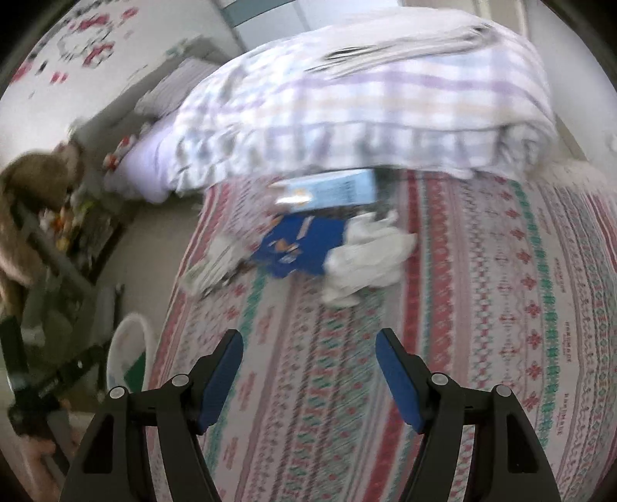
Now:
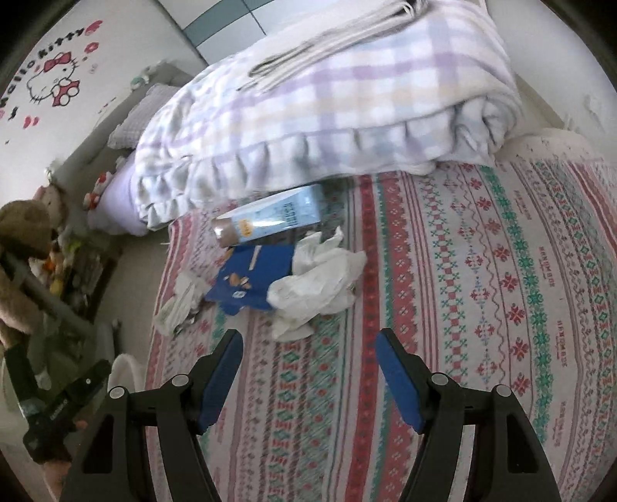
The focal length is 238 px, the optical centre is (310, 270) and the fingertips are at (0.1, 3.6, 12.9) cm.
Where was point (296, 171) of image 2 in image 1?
[356, 154]
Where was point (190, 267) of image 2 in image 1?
[226, 232]
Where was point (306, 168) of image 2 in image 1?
[366, 154]
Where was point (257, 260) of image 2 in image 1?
[309, 229]
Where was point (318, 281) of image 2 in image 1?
[374, 253]
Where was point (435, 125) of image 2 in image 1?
[485, 139]
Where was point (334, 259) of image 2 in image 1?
[390, 236]
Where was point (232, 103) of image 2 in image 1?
[296, 82]
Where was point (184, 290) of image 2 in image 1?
[221, 253]
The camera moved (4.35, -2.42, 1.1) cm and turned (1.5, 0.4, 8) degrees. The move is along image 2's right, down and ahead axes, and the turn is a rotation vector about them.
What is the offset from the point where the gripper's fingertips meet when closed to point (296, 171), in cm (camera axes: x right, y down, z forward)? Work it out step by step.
Match in image 1: (356, 154)
Lens distortion: too large to triangulate
Estimated depth ≈ 21.6 cm
Right of the camera ≈ -1.4 cm
Down from the camera ≈ -9.6 cm
Offset = (right, down, depth) − fingertips = (-1.4, -9.6, 21.6) − (0.1, 3.6, 12.9) = (-1.5, -13.2, 8.7) cm
Between the fingers? no
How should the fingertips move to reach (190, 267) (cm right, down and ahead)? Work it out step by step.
Match in image 1: (226, 232)
Lens distortion: too large to triangulate
Estimated depth ≈ 30.7 cm
Right of the camera ≈ -17.0 cm
Down from the camera ≈ -0.5 cm
Offset = (right, down, depth) − fingertips = (-17.0, -0.5, 30.7) − (0.1, 3.6, 12.9) = (-17.1, -4.1, 17.8) cm
Between the fingers? no
